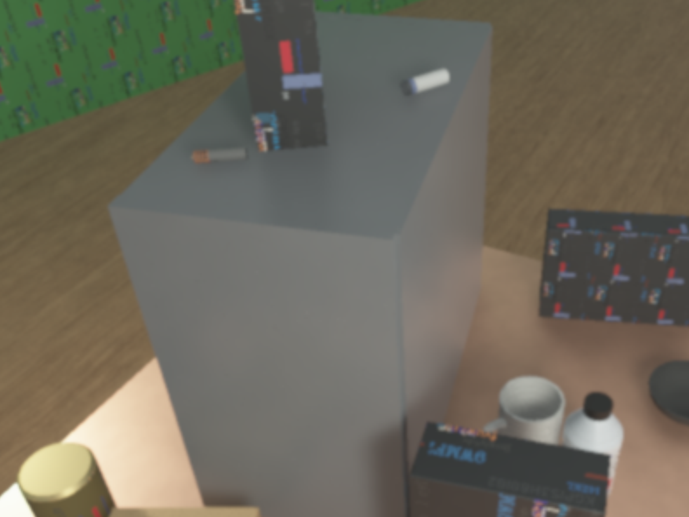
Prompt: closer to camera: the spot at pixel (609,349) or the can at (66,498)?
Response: the can at (66,498)

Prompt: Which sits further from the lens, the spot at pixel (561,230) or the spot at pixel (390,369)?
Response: the spot at pixel (561,230)

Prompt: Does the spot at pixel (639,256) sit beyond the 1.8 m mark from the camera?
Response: no

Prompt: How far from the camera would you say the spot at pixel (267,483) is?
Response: approximately 0.803 m

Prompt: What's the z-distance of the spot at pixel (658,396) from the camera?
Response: approximately 0.925 m

